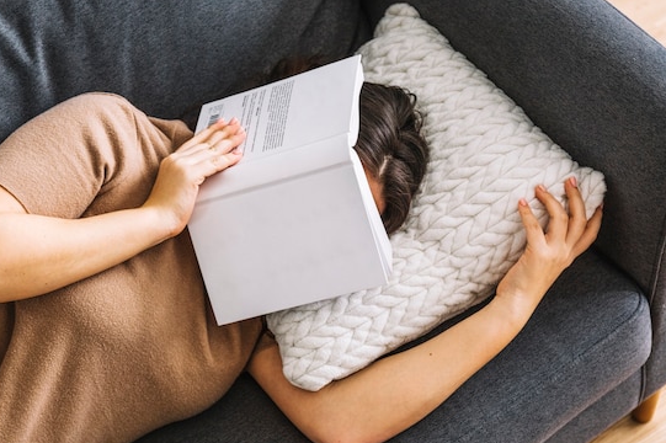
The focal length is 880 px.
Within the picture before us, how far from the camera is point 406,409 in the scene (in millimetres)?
1104

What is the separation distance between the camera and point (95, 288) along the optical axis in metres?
1.11

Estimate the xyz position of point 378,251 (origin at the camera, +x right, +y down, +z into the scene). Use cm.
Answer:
(6, 4, 112)

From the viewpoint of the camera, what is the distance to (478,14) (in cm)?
128

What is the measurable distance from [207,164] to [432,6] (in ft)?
1.53

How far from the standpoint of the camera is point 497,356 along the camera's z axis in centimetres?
118

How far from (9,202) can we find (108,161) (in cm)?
13

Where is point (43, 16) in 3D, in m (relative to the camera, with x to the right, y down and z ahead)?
(-0.40, -0.28, 1.21)

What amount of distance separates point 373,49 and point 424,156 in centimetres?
23

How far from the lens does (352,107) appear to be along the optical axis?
112 cm

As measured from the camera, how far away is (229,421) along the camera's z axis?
3.93ft

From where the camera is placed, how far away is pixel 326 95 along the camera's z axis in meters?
1.16

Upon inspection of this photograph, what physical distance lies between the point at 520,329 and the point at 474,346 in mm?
71

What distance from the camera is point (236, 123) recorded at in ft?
3.90

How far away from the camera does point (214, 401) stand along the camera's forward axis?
1205 millimetres

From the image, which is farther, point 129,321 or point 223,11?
point 223,11

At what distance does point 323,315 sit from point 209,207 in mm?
206

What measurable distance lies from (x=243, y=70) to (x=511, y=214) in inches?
20.1

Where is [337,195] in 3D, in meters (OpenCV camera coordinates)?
(0.01, -0.03, 1.10)

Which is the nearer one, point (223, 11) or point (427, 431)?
point (427, 431)
